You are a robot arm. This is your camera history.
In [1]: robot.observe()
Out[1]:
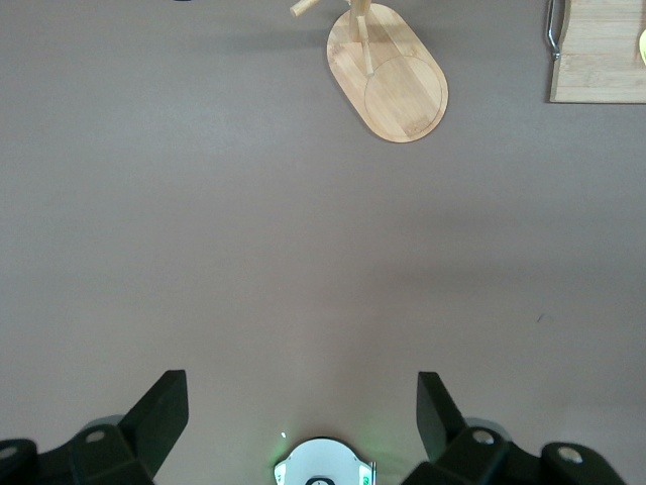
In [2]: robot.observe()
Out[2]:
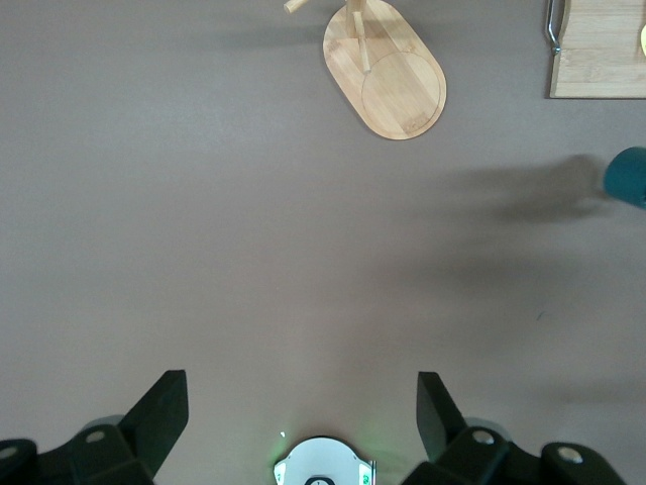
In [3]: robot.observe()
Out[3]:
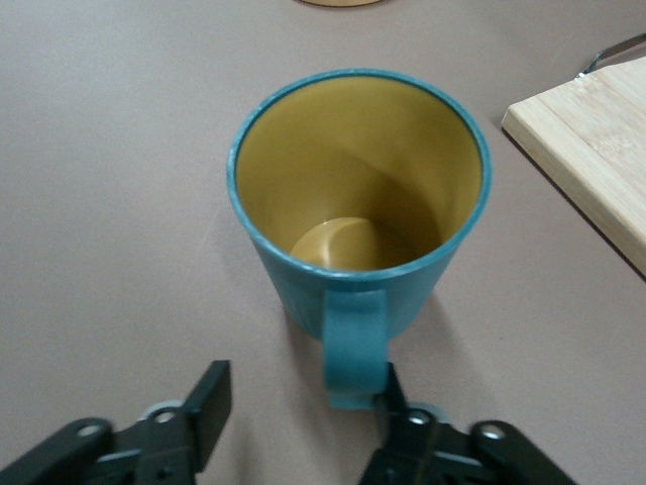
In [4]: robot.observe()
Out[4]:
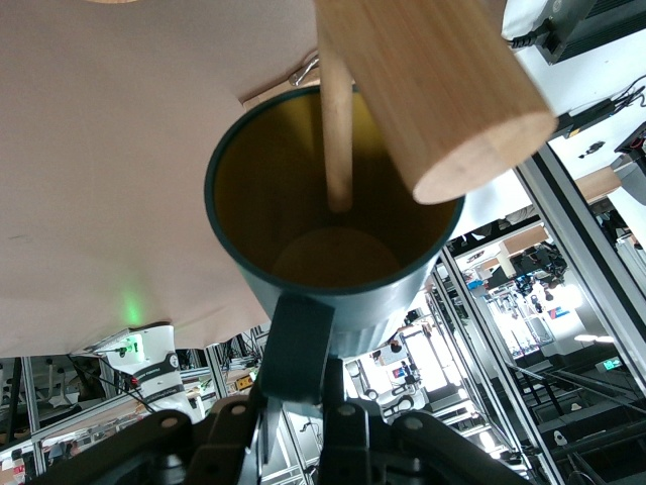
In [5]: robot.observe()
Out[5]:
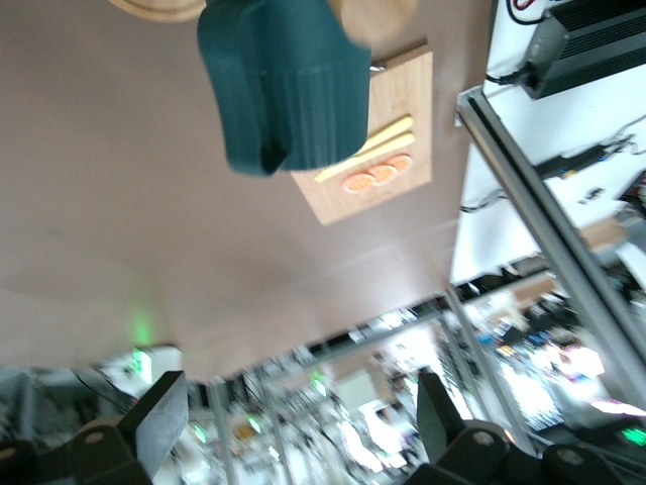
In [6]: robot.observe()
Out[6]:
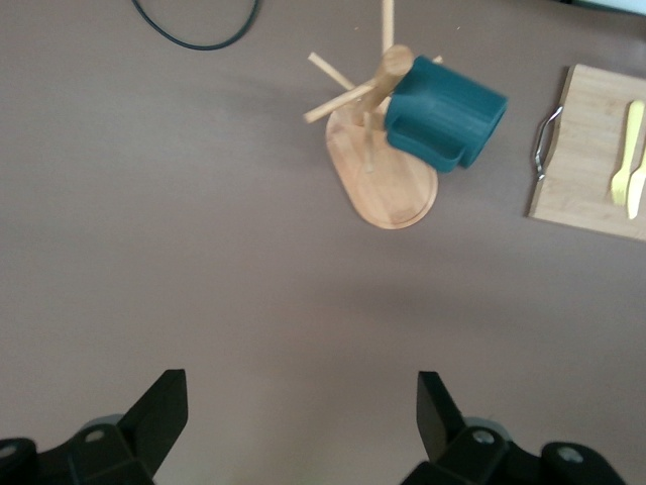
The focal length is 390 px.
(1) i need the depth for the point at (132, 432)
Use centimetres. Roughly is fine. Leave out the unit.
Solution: 11
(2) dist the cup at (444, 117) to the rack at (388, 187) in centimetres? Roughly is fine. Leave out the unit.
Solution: 27
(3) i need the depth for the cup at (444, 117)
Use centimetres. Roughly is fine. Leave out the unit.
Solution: 35
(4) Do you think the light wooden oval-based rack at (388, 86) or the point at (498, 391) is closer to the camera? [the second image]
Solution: light wooden oval-based rack at (388, 86)
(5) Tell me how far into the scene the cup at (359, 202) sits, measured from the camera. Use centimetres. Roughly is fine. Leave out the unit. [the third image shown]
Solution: 21
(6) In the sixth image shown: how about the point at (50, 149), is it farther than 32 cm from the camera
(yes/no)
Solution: Yes.
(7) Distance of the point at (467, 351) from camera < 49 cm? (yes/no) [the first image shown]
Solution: No.
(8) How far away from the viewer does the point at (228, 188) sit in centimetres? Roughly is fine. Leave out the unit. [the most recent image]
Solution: 61
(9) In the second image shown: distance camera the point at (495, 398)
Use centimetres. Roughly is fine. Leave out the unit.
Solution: 72
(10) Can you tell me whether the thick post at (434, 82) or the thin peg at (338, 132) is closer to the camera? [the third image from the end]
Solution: thick post
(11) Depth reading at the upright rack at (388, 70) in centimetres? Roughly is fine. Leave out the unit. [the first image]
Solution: 60
